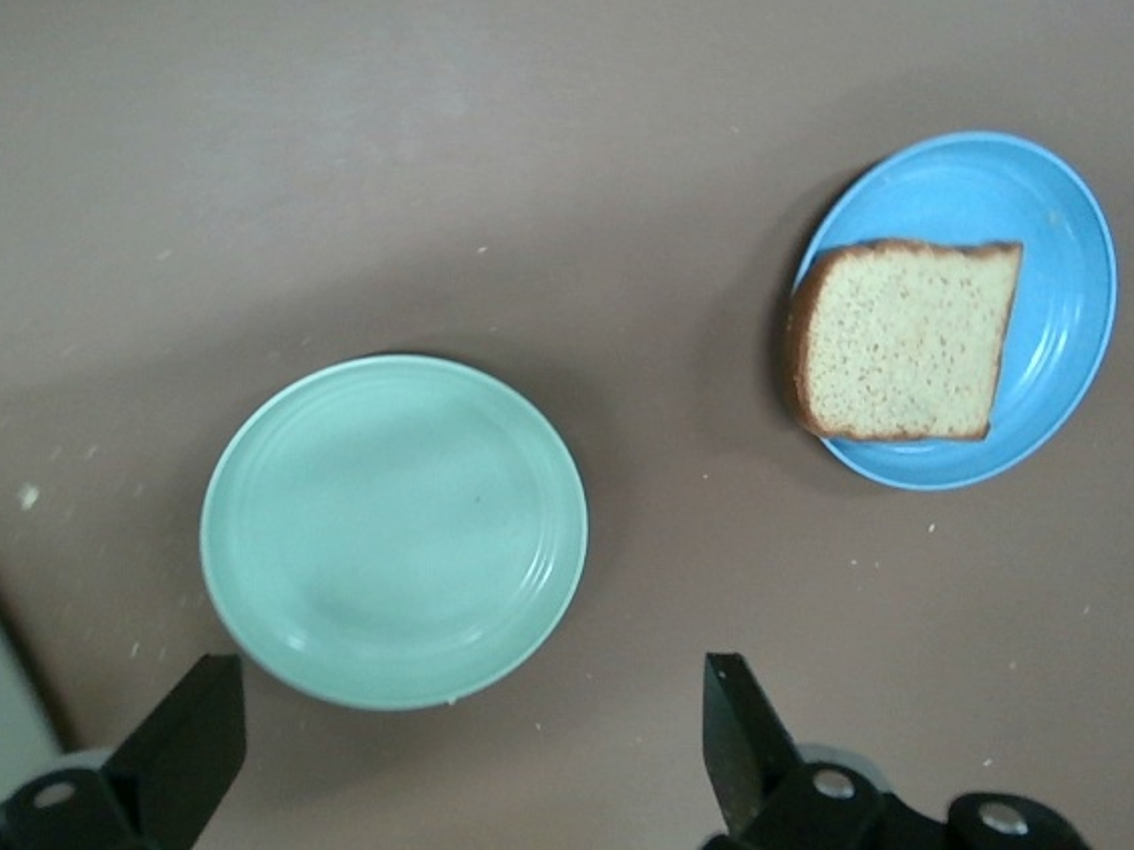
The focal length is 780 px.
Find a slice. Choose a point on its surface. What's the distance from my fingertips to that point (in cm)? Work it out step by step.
Where the fingertips would meet: pixel (476, 670), depth ~ 16.4 cm
Slice: pixel (897, 321), depth ~ 40.4 cm
Ahead = object depth - fingertip depth = 40.4 - 16.4 = 24.0 cm
Right of the fingertips ~ 20.3 cm
Down from the fingertips ~ -9.0 cm
Distance = sqrt(ahead**2 + right**2 + down**2) = sqrt(24.0**2 + 20.3**2 + (-9.0)**2) = 32.7 cm
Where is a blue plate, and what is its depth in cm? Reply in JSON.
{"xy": [969, 186], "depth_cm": 42.5}
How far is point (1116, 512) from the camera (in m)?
0.500
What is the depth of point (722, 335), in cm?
43.1
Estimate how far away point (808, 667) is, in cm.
49.1
